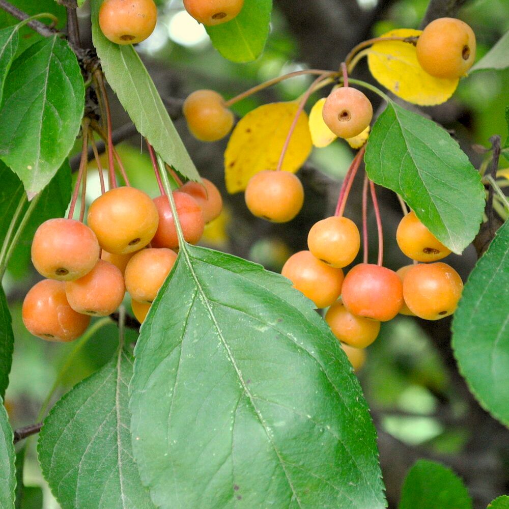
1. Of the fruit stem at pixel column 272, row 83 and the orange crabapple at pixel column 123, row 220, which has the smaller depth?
The orange crabapple is closer to the camera.
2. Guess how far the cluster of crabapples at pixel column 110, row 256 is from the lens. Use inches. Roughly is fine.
I'd estimate 10 inches.
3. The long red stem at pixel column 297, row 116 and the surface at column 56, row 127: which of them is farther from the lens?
The long red stem at pixel column 297, row 116 is farther.
